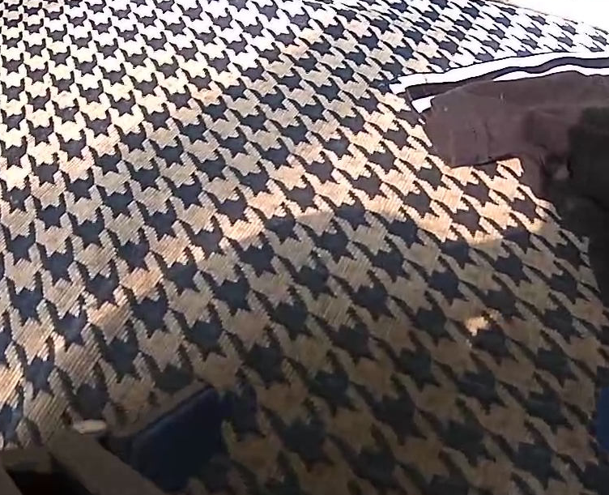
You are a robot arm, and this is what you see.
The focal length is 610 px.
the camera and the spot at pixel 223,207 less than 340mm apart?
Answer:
Yes.
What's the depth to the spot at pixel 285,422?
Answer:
~19.4cm.
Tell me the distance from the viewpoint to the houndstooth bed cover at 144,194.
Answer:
~27.4cm.
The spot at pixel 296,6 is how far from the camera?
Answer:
~40.0cm.
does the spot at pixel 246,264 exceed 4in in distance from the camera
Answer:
Yes.
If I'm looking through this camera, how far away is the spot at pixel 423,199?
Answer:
~27.9cm.
